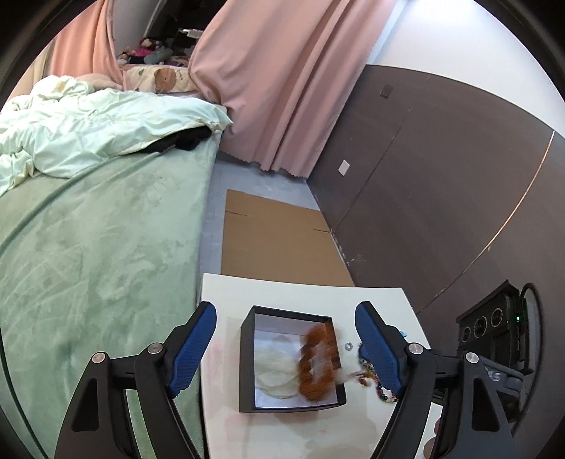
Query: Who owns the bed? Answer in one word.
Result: Unknown
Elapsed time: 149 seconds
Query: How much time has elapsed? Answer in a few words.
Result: 149 seconds
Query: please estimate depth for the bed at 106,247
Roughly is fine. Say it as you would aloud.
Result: twenty-five centimetres
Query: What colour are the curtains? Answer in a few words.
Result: Dusty pink
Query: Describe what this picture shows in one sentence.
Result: A gripper with two blue-tipped fingers is held over a small table with an open box and some jewelry on it, next to a bed in a room with curtains.
